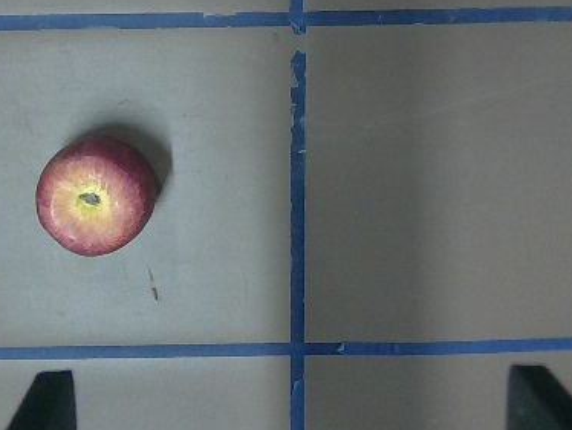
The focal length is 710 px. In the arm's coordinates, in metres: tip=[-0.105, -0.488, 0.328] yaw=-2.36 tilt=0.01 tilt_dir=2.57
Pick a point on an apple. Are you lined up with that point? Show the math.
Apple: at (97, 193)
Spot straight below the gripper: (252, 150)
Offset right in the image ≈ -0.097 m
Offset up in the image ≈ -0.015 m
Image right, in the arm's axes = (cos(yaw), sin(yaw)) = (cos(-2.36), sin(-2.36)) = (-0.710, -0.704)
Image up, in the arm's axes = (-sin(yaw), cos(yaw)) = (0.704, -0.710)
Move = offset right × image right + offset up × image up = -0.097 × (-0.710, -0.704) + (-0.015) × (0.704, -0.710) = (0.058, 0.079) m
Goal = tip + move = (-0.105, -0.488) + (0.058, 0.079) = (-0.047, -0.409) m
Distance to move = √(0.058² + 0.079²) = 0.098 m
Lined up (within 0.02 m)? 0.098 ≥ 0.02, so no
